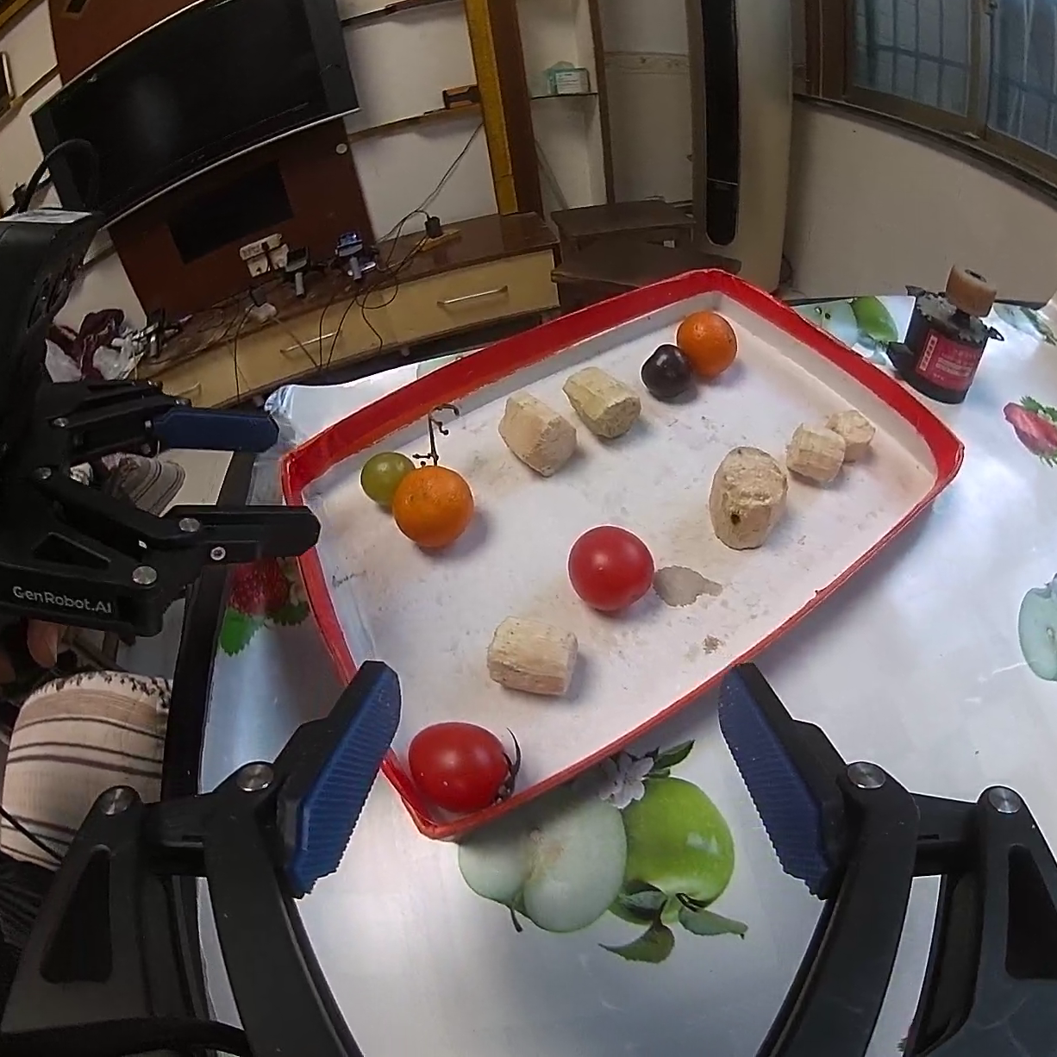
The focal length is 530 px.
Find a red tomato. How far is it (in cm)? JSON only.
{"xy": [611, 564], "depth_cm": 19.4}
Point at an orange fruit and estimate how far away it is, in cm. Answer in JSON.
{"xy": [434, 506], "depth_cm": 21.6}
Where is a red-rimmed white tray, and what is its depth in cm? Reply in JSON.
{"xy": [396, 603], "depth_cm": 22.2}
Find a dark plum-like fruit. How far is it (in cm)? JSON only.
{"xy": [669, 373], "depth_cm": 26.8}
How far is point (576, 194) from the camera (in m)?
1.810
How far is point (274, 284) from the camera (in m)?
1.668
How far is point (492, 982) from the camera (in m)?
0.127
